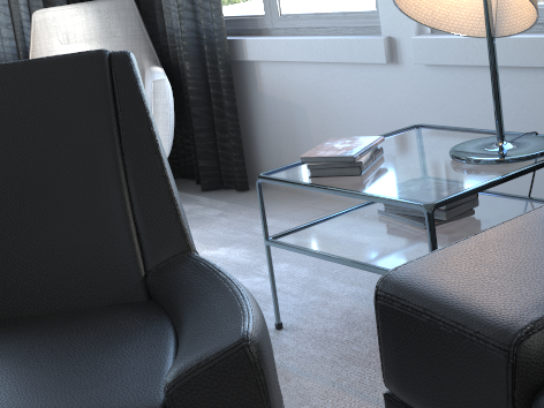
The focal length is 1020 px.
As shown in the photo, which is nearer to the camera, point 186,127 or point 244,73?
point 244,73

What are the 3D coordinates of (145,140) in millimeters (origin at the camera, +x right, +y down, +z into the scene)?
(-251, -127, 2017)

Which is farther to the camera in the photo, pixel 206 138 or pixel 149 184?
pixel 206 138

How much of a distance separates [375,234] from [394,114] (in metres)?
0.97

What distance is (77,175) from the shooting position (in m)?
2.01

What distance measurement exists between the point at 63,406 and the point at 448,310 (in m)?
0.59

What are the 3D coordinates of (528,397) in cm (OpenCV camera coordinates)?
(36, 27, 151)

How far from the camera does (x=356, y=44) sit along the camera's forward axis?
3.43m

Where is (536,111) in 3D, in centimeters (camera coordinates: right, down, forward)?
(76, -27, 297)

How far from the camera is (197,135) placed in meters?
4.10

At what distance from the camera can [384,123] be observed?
348 cm

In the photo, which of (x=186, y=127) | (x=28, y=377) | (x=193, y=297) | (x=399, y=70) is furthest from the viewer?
(x=186, y=127)

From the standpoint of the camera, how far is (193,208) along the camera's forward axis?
12.9ft

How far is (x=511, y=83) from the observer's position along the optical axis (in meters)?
3.01

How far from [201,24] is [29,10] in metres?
0.79

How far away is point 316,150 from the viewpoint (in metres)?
2.54

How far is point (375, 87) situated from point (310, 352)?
1.24 meters

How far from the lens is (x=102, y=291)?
6.58 feet

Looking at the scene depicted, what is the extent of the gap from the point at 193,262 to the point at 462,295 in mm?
540

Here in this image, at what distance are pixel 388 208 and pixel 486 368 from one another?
3.71 feet

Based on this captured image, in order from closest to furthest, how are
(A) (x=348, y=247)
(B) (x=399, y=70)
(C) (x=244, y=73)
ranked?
(A) (x=348, y=247), (B) (x=399, y=70), (C) (x=244, y=73)

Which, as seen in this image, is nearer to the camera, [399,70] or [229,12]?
[399,70]

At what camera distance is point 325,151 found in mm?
2511
